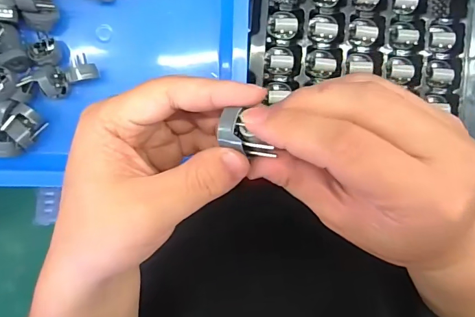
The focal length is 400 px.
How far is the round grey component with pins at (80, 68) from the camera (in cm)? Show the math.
Edges: (65, 73), (99, 73)
True size ≈ 3.0 cm
Apparent size = 99 − 65 = 34 px
Depth = focal length × true size / apparent size = 400 × 3.0 / 34 = 35.3 cm
